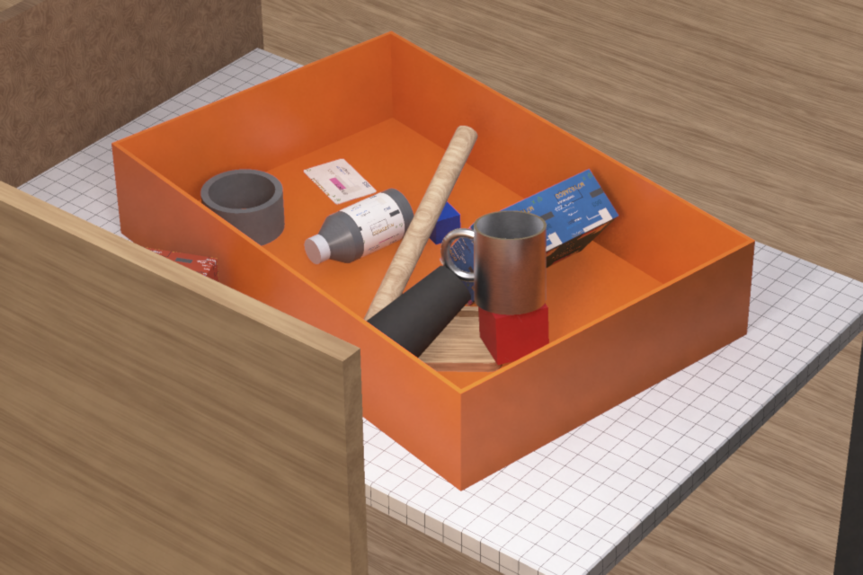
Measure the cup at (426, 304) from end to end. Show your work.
True size ≈ 9.5 cm
Edge pixels: (392, 339), (455, 275)
Size in pixels = √((455 - 392)² + (339 - 275)²) = 90 px
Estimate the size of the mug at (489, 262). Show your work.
True size ≈ 11.1 cm
Edge pixels: (443, 262), (546, 262)
Size in pixels = 546 - 443 = 103 px
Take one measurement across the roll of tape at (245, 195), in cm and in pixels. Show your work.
True size ≈ 9.9 cm
Edge pixels: (217, 175), (284, 223)
Size in pixels = √((284 - 217)² + (223 - 175)²) = 82 px
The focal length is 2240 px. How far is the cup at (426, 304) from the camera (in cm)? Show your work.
Depth = focal length × true size / size in pixels = 2240 × 9.5 / 90 = 236.4 cm
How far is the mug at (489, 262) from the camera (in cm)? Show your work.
Depth = focal length × true size / size in pixels = 2240 × 11.1 / 103 = 241.4 cm
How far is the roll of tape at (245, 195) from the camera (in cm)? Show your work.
Depth = focal length × true size / size in pixels = 2240 × 9.9 / 82 = 270.4 cm
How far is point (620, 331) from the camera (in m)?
2.23
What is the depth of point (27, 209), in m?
1.76
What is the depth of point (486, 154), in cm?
263.2
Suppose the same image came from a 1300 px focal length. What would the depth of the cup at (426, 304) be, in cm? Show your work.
Depth = focal length × true size / size in pixels = 1300 × 9.5 / 90 = 137.2 cm
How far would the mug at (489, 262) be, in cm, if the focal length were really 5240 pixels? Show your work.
Depth = focal length × true size / size in pixels = 5240 × 11.1 / 103 = 564.7 cm
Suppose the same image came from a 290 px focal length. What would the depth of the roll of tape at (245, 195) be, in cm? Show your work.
Depth = focal length × true size / size in pixels = 290 × 9.9 / 82 = 35.0 cm
